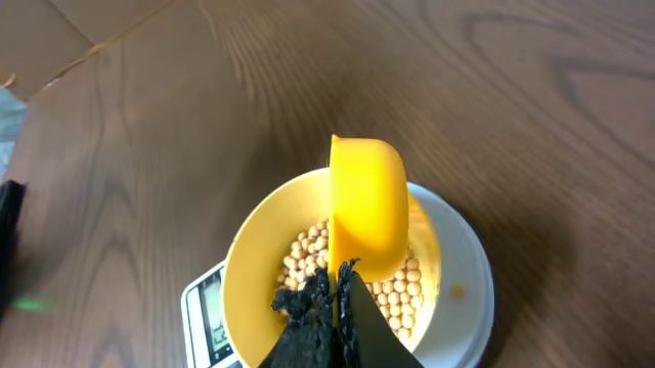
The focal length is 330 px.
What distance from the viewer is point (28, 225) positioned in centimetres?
46.0

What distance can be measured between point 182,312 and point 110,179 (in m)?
0.271

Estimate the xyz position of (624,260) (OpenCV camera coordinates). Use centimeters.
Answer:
(17.7, 4.6, 19.3)

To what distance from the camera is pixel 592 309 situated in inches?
7.35

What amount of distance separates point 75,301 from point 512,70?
1.605 ft

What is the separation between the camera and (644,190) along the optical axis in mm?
209

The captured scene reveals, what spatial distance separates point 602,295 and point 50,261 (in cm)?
53.3

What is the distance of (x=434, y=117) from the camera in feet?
0.989

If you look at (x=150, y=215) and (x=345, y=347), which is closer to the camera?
(x=345, y=347)

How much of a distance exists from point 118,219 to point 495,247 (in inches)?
15.66

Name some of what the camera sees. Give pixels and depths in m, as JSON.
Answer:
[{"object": "pale yellow bowl", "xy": [251, 255], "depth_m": 0.203}, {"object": "bright yellow scoop", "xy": [365, 204], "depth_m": 0.128}]

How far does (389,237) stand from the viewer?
0.417 feet

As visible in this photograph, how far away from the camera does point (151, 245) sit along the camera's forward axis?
34.6cm

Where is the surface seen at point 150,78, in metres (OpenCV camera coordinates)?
(-0.299, -0.180, 0.569)

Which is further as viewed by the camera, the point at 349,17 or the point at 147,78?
the point at 147,78

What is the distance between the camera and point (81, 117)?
0.591 m

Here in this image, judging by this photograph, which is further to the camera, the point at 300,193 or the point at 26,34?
the point at 26,34

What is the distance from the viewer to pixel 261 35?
0.506 metres
